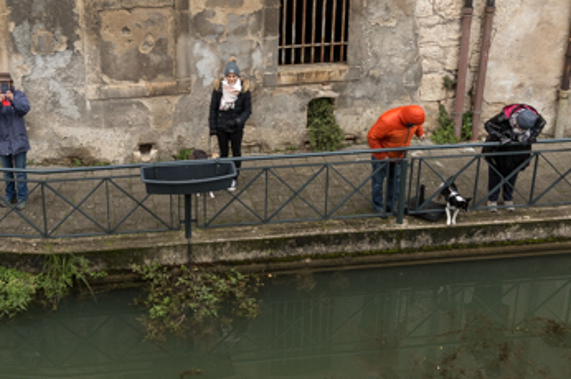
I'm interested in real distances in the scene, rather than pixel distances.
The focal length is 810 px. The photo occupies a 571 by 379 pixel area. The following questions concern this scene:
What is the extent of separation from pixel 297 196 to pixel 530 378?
2.77m

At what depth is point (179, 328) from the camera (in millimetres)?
6949

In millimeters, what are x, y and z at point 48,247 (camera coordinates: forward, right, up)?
(7123, -2103, -521)

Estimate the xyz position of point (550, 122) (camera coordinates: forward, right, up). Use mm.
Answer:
(10251, 3195, 834)

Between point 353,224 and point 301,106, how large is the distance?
7.52 ft

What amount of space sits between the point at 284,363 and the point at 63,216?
102 inches

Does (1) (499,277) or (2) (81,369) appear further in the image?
(1) (499,277)

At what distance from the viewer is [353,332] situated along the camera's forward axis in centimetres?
722

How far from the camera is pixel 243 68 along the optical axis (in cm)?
919

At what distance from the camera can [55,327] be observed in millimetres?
7036

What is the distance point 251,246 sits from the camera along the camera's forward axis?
7467 millimetres

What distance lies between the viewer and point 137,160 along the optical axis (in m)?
9.33

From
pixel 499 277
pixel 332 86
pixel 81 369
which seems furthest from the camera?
pixel 332 86

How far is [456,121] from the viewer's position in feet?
32.6

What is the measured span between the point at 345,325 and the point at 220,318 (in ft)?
3.59

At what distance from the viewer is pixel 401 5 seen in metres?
9.29

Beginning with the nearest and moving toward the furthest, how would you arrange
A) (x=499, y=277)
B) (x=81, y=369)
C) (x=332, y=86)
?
(x=81, y=369) → (x=499, y=277) → (x=332, y=86)

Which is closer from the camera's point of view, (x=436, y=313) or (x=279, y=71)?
(x=436, y=313)

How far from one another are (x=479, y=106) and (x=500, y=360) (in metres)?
3.87

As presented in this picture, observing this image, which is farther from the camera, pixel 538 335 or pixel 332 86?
pixel 332 86

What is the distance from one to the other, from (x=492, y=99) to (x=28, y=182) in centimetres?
552

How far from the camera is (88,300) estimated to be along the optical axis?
7251mm

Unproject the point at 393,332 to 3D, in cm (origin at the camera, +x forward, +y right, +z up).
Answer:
(721, 90, -120)
